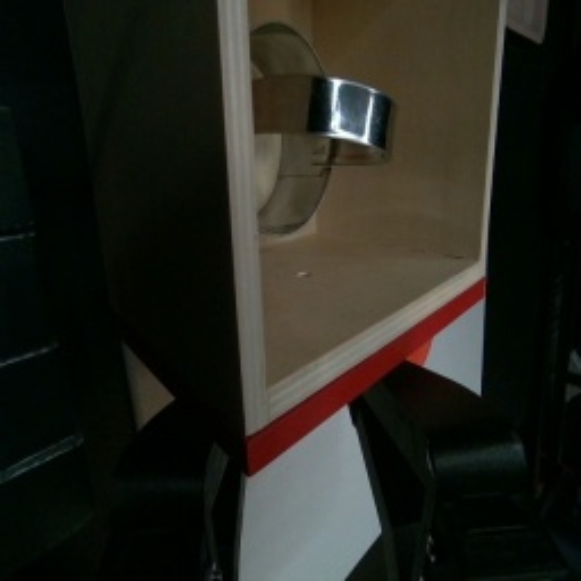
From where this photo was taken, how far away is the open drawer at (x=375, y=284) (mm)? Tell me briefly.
The range from the camera to the open drawer at (x=375, y=284) is 106 millimeters.
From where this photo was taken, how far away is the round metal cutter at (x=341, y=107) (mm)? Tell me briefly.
The range from the camera to the round metal cutter at (x=341, y=107) is 97 millimeters.
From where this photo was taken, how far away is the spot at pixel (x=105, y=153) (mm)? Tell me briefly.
The range from the camera to the spot at pixel (x=105, y=153) is 94 millimeters.
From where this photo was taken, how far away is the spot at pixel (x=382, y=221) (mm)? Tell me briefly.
The range from the camera to the spot at pixel (x=382, y=221) is 134 millimeters.
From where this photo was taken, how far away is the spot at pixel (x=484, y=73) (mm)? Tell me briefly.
The range from the camera to the spot at pixel (x=484, y=73) is 103 millimeters.
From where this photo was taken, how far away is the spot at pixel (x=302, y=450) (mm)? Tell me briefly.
The range from the camera to the spot at pixel (x=302, y=450) is 197 millimeters.
